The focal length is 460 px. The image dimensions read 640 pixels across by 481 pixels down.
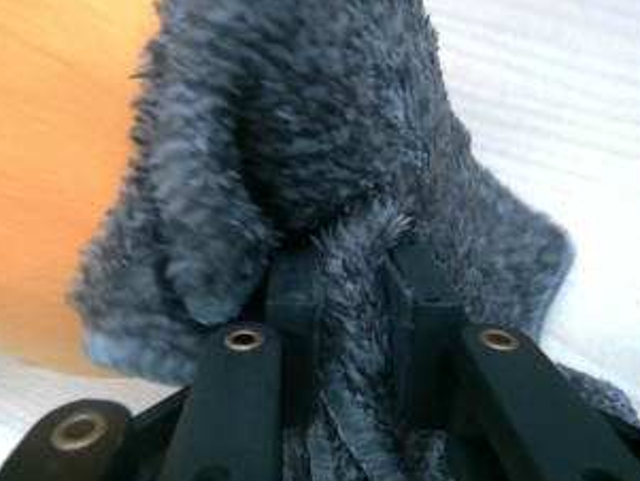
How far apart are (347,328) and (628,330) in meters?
0.127

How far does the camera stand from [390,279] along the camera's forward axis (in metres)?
0.088

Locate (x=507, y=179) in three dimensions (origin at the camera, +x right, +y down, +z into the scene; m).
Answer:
(0.075, -0.024, 0.187)

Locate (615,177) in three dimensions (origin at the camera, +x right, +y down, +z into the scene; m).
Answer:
(0.118, -0.025, 0.188)

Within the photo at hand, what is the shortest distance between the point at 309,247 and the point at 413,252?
2.1cm

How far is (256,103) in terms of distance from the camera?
82mm

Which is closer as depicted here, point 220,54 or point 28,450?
point 28,450

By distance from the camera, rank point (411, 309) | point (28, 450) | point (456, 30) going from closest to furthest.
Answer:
point (28, 450) → point (411, 309) → point (456, 30)

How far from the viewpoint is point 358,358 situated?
85mm

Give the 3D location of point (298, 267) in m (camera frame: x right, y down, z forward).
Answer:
(-0.004, 0.005, 0.085)

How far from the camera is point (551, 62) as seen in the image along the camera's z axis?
0.213 m

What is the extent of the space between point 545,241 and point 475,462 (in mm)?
107

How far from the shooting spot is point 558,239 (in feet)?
0.526

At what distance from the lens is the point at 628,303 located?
0.166 meters

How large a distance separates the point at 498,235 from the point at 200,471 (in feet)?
0.385

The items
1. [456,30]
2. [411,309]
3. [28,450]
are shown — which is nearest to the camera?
[28,450]

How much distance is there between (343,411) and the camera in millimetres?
83

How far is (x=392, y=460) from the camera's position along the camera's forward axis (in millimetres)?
84

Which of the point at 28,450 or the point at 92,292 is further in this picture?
the point at 92,292

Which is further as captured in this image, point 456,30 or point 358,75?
point 456,30

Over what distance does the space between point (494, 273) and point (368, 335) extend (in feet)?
0.212

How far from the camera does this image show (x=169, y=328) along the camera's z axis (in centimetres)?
8.6

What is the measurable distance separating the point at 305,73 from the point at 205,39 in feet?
0.059
